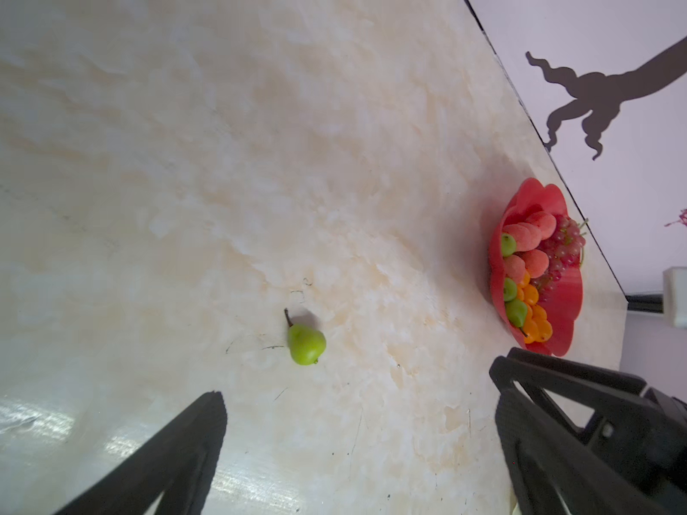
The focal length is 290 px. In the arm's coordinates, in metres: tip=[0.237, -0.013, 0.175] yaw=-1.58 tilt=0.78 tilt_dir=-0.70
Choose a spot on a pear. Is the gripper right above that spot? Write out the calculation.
Pear: at (307, 340)
Spot straight below the gripper: (244, 331)
Offset right in the image: about 0.045 m
Offset up in the image: about -0.008 m
Image right, in the arm's axes = (cos(yaw), sin(yaw)) = (cos(-1.58), sin(-1.58)) = (-0.009, -1.000)
Image up, in the arm's axes = (-sin(yaw), cos(yaw)) = (1.000, -0.009)
Move = offset right * image right + offset up * image up = 0.045 * (-0.009, -1.000) + (-0.008) * (1.000, -0.009) = (-0.008, -0.045) m
Target = tip + move = (0.237, -0.013) + (-0.008, -0.045) = (0.229, -0.058) m
Length of the move = sqrt((-0.008)^2 + (-0.045)^2) = 0.046 m
Lined up (within 0.02 m)? 0.046 >= 0.02, so no
